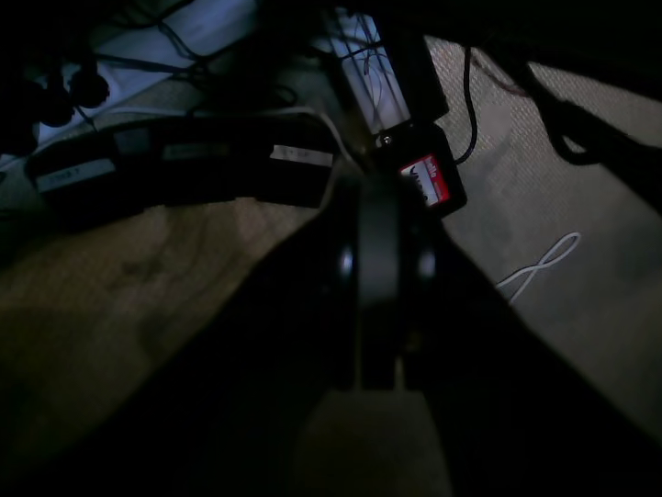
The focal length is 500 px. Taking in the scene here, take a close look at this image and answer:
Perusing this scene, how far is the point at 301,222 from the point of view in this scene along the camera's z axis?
2.476 feet

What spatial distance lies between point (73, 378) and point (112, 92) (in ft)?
1.482

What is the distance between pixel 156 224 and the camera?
71.0 centimetres

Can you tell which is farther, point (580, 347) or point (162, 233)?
point (580, 347)

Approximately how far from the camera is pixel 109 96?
57.5 cm

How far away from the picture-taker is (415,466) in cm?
100.0

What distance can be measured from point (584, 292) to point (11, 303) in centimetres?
97.2

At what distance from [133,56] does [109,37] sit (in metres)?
0.029

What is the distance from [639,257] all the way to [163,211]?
88.7 cm

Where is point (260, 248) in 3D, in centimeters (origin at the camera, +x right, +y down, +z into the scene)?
(-10.4, 0.0, 76.1)

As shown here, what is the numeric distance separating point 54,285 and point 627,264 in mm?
1001

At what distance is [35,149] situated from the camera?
571 millimetres

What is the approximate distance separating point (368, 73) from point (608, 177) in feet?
1.678

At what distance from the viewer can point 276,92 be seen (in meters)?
0.640

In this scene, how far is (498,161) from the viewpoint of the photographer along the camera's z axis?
785 mm

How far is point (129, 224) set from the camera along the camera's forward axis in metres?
0.702

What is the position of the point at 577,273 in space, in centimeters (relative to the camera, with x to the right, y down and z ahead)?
(48.1, 4.9, 93.6)

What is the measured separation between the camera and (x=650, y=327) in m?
1.061

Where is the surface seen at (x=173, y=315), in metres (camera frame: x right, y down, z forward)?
(-0.235, 0.101, 0.781)
